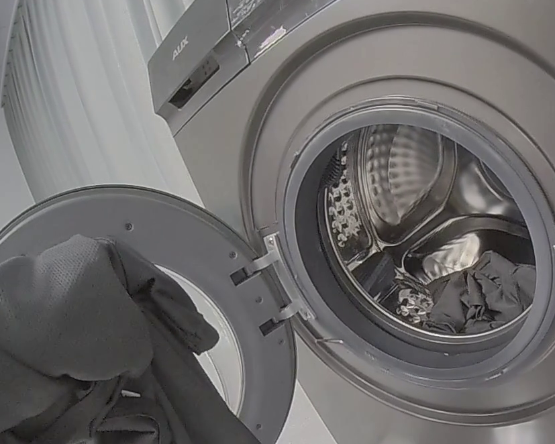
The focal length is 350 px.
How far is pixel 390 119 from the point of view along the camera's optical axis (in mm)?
294

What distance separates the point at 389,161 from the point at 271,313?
1.192 ft

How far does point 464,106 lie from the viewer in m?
0.249

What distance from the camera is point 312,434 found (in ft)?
2.646

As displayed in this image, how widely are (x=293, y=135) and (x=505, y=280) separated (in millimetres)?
337

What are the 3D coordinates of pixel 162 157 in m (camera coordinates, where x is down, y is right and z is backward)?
(-0.279, -0.492, -1.577)

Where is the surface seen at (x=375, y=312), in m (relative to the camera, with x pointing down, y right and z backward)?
(0.128, 0.136, -0.475)

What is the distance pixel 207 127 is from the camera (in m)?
0.475

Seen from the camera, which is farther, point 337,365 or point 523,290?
point 337,365

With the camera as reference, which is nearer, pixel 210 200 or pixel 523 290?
pixel 523 290

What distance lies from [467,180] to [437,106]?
0.318 m

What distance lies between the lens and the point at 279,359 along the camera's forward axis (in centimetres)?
45.8

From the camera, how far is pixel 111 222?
0.418 metres

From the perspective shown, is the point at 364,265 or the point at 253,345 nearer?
the point at 253,345

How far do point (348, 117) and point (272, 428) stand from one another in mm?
411

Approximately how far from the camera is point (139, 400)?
0.661 feet

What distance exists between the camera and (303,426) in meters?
0.859

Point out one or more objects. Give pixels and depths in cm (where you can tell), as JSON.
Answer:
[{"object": "drum", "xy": [476, 288], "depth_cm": 44.3}, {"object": "dark grey garment", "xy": [74, 365]}]
